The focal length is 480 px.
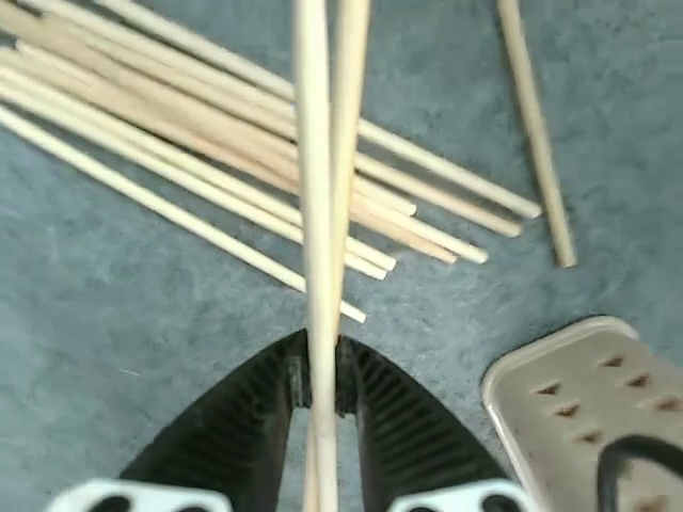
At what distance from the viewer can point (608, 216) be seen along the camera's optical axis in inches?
9.00

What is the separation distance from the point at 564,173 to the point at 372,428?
173 mm

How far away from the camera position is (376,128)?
8.28 inches

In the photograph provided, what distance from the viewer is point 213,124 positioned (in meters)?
0.209

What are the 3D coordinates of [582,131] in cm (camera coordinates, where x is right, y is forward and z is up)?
(11.0, 21.9, 5.4)

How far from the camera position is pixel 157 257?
0.222 metres

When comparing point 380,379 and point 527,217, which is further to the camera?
point 527,217

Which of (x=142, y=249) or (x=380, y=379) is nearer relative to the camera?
(x=380, y=379)

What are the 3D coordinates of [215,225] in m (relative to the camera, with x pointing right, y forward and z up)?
(-0.055, 0.221, 0.012)

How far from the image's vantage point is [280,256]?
225 mm

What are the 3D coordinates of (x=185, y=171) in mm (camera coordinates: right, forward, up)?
(-66, 213, 35)

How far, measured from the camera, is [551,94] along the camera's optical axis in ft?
0.702

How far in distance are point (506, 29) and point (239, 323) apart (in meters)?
0.176

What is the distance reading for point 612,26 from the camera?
210 mm

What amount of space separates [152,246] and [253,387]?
136 millimetres

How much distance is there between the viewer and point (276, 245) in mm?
224

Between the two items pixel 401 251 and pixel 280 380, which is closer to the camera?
pixel 280 380

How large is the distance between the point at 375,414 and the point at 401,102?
0.151m

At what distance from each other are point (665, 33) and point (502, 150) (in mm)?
86

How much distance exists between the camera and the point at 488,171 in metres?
0.220

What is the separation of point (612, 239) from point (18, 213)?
0.886ft
